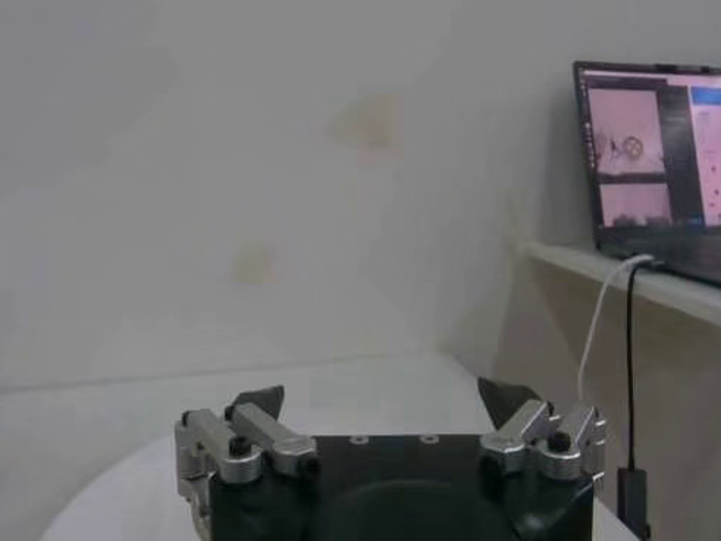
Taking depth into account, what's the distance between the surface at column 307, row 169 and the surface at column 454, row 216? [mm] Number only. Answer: 220
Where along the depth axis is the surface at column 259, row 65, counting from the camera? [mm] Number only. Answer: 592
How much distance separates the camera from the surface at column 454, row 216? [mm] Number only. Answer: 697
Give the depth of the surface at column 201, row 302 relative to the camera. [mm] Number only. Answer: 629
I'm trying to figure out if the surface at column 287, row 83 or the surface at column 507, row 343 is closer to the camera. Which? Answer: surface at column 287, row 83
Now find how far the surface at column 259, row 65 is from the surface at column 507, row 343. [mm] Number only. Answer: 535
